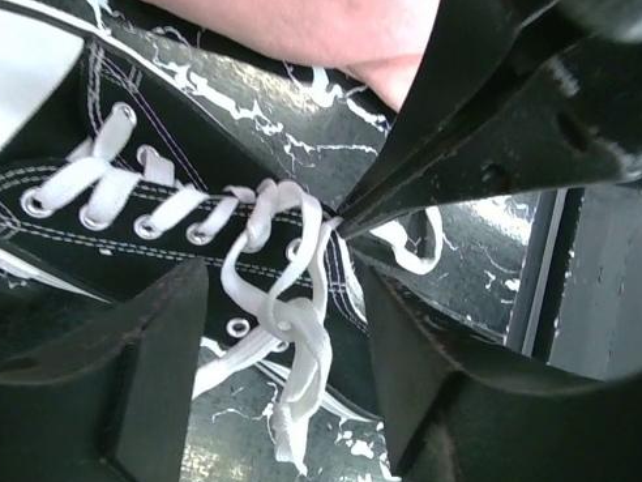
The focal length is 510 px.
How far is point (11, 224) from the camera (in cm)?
15.5
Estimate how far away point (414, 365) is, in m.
0.086
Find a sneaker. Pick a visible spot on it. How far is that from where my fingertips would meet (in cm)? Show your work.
Where the fingertips would meet: pixel (287, 276), depth ≈ 14.9 cm
Sneaker: pixel (38, 143), depth ≈ 15.6 cm
Ahead = object depth - fingertip depth = 15.6 - 14.9 = 0.7 cm
Right of the fingertips ≈ -7.7 cm
Down from the fingertips ≈ -4.0 cm
Straight-line distance = sqrt(ahead^2 + right^2 + down^2) = sqrt(0.7^2 + (-7.7)^2 + (-4.0)^2) = 8.7 cm
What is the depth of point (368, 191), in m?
0.160
